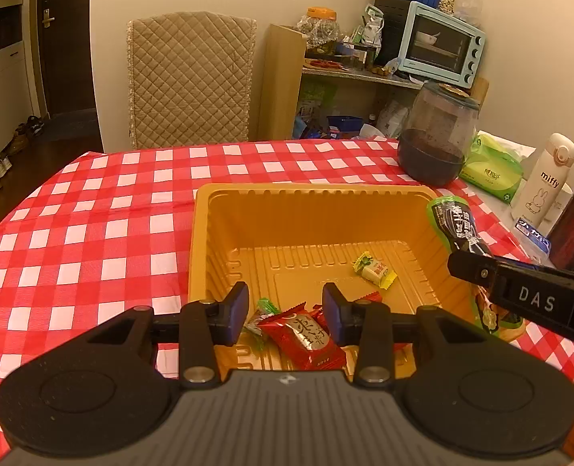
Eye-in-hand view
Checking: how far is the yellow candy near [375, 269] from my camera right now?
around 29.9 centimeters

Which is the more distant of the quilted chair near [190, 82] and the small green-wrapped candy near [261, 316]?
the quilted chair

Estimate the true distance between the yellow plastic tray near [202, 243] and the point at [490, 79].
around 138.8 centimeters

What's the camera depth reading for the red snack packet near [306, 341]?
around 21.4 centimeters

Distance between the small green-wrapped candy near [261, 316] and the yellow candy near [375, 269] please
around 13.0 centimeters

